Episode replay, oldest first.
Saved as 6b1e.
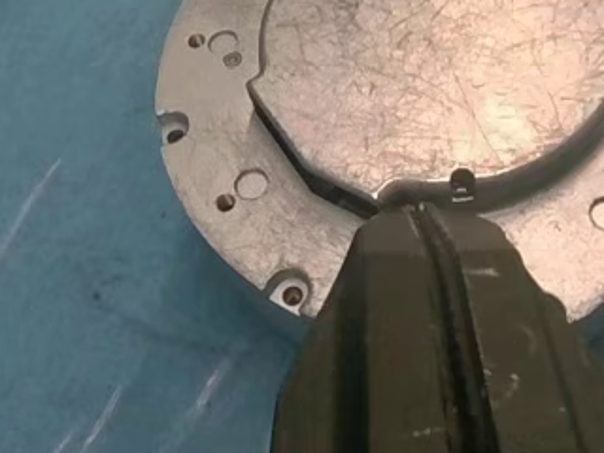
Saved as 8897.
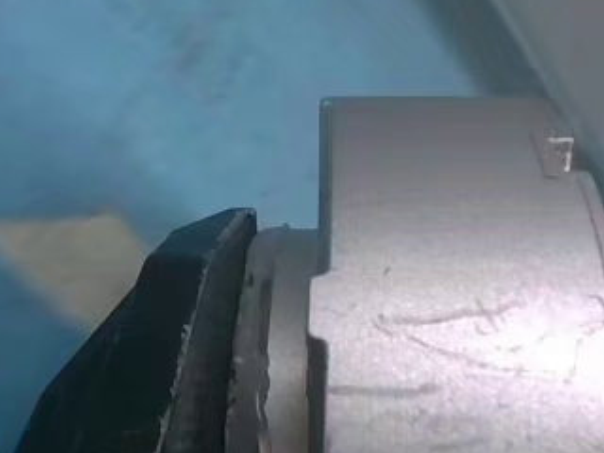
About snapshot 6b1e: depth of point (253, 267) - 111 millimeters
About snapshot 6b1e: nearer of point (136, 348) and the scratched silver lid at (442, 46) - The scratched silver lid at (442, 46)
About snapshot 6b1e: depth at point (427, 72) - 115 millimeters
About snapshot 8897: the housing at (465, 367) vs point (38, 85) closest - The housing at (465, 367)
